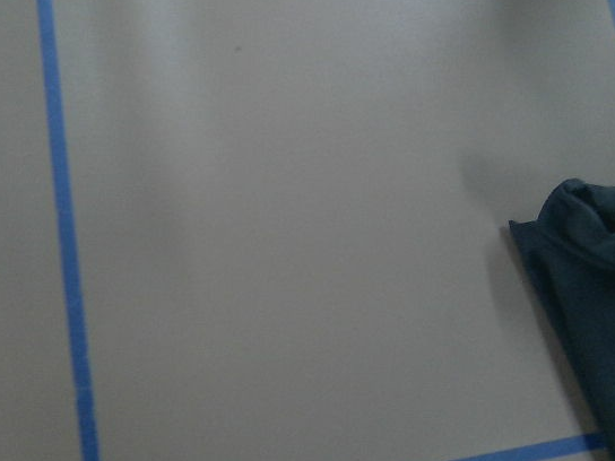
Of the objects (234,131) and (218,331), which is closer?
(218,331)

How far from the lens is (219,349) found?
31.5 cm

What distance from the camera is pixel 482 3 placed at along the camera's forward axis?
1.216 feet

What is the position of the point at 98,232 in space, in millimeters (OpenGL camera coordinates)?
(-127, -1, -323)

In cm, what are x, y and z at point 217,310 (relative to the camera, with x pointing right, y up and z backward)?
(-5.4, -4.8, -31.9)

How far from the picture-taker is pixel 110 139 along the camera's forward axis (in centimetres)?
33.3

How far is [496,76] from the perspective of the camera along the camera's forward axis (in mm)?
361

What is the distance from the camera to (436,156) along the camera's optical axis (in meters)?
0.35

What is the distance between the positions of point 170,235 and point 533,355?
23.9cm

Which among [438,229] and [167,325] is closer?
[167,325]

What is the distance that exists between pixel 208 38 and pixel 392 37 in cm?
12.5

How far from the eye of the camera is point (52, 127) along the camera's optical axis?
0.33 meters

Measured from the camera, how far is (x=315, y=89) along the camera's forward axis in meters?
0.35

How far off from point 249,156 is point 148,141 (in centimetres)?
6.4

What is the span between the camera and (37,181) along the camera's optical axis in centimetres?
32.5

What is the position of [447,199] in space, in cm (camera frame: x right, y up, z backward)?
(9.1, 2.0, -34.3)

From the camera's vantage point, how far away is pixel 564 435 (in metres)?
0.32

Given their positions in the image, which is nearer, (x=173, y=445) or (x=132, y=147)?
(x=173, y=445)

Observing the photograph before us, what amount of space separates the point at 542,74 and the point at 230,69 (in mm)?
216

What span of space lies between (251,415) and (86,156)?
7.40 inches

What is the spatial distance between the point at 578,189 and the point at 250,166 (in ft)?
0.68
